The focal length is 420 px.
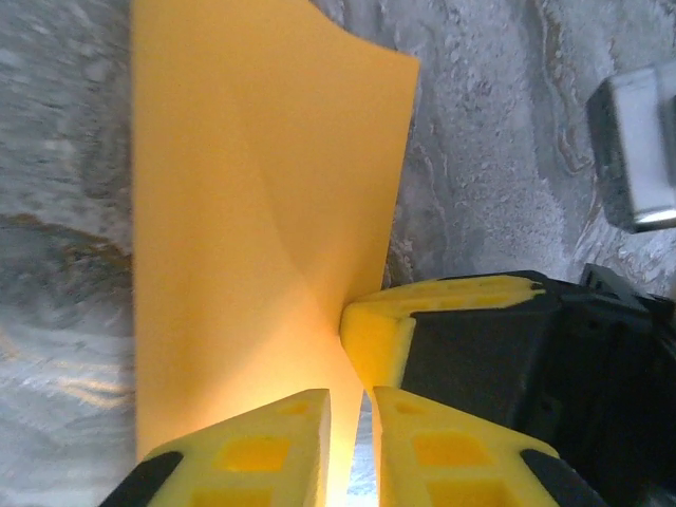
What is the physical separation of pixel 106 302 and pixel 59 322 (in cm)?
1.1

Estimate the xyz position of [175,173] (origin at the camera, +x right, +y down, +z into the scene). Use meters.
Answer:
(-0.042, -0.020, 0.105)

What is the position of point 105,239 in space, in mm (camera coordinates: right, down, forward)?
(-58, -4, 100)

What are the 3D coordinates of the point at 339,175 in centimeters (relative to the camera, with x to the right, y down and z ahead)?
(-0.1, -2.5, 13.2)

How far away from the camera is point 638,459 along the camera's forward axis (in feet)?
0.300

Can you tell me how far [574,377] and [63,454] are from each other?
13.7 cm

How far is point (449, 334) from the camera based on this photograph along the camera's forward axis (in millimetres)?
113

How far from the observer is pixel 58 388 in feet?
0.343

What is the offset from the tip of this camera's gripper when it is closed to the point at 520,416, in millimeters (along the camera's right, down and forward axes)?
(46, 9, 17)

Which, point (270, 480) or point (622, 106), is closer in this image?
point (270, 480)

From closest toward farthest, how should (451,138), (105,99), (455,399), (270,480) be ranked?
(270,480), (105,99), (455,399), (451,138)

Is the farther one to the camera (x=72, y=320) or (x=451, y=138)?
(x=451, y=138)

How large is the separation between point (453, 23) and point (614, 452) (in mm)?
135

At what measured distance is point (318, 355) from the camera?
0.150m

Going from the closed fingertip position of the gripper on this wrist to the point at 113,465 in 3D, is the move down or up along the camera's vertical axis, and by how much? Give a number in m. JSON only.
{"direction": "down", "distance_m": 0.026}

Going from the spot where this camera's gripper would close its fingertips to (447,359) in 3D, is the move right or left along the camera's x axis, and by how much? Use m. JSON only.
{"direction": "right", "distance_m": 0.027}

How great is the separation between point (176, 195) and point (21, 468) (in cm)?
8.0

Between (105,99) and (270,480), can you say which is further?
(105,99)

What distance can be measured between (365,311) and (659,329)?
0.079 m

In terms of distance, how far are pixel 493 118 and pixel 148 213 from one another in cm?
13.2

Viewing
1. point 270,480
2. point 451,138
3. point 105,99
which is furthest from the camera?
point 451,138

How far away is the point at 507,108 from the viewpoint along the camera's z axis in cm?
16.7

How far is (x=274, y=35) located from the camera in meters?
0.108

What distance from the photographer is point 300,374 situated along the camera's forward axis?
148 mm

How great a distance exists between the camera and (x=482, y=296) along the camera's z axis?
0.128 meters

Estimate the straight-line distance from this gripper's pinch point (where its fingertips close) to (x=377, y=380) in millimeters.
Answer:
35

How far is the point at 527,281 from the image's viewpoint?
0.444ft
